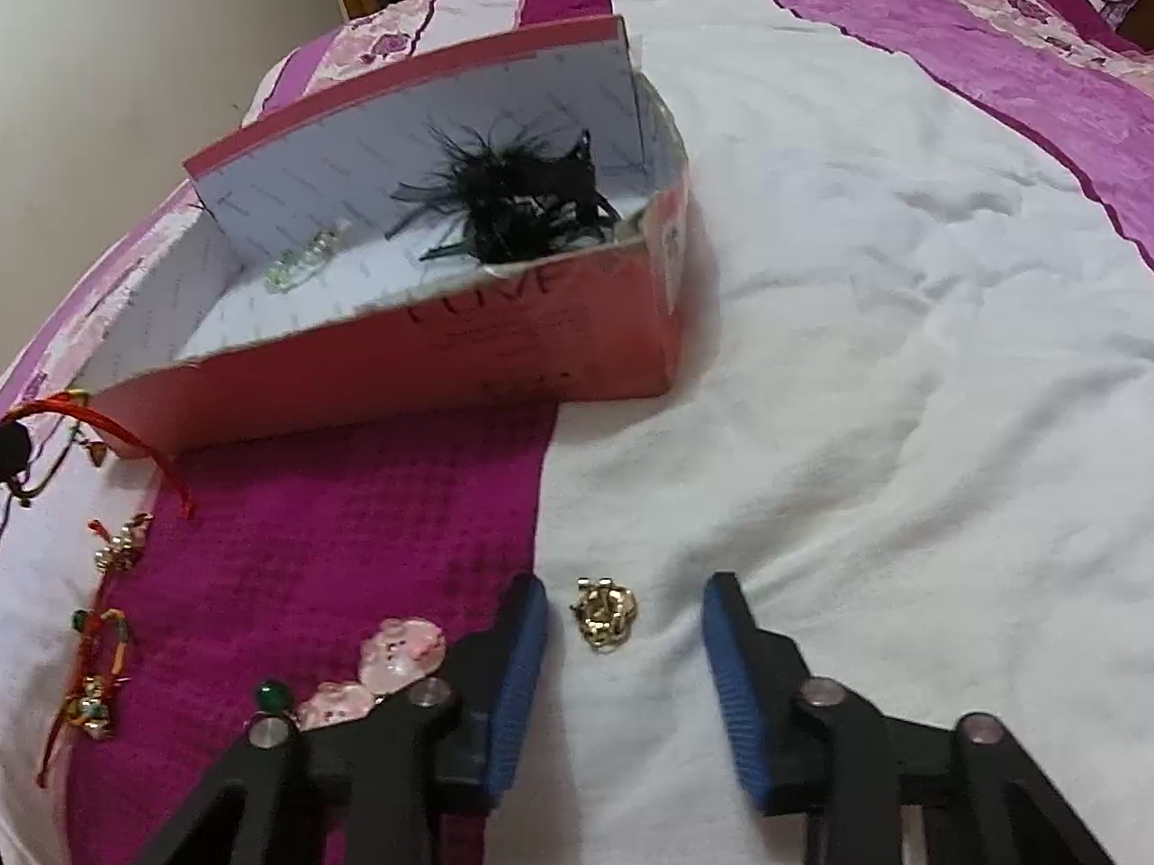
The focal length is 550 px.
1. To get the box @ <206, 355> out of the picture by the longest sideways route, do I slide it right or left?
right
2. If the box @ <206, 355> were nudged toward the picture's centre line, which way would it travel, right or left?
right
